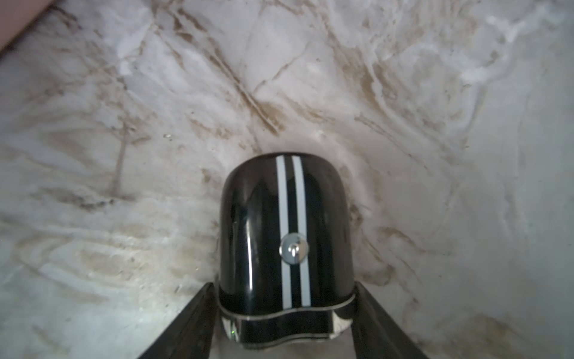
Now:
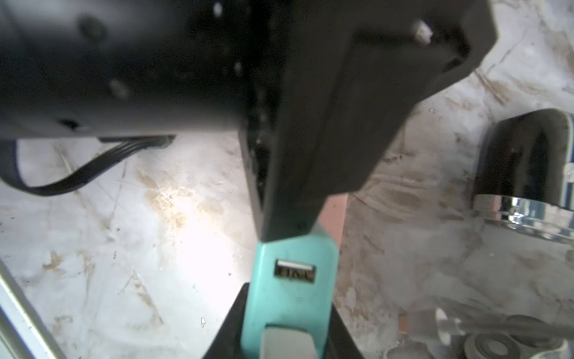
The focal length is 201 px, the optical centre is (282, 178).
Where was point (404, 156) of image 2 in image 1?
[118, 201]
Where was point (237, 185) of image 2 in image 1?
out of view
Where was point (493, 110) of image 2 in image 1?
[260, 140]
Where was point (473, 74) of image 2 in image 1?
[235, 90]
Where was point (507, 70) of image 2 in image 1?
[283, 89]
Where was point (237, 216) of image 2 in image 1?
out of view
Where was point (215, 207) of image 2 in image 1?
out of view
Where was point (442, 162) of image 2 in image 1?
[180, 210]
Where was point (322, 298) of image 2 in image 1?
moved
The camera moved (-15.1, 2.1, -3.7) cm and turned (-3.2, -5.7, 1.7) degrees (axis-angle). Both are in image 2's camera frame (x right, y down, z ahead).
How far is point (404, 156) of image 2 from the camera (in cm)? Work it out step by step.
Match in image 1: (118, 201)
Lens distortion: small
Without the rotation = (118, 201) rotated by (3.2, 5.7, -1.7) degrees = (150, 193)
Parallax in x = 150 - 404 = -254 px
Pixels from centre = 150 - 282 = -132 px
Depth = (focal length * move right - pixels from centre * move ahead) / parallax = (201 * (-15.1) - (-132) * (-3.7)) / (-254) = (-3035.1 - 488.4) / (-254) = -3523.5 / (-254) = 13.9 cm
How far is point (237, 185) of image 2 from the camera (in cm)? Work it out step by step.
Match in image 1: out of view, so can't triangulate
Depth by eye ≈ 13.2 cm
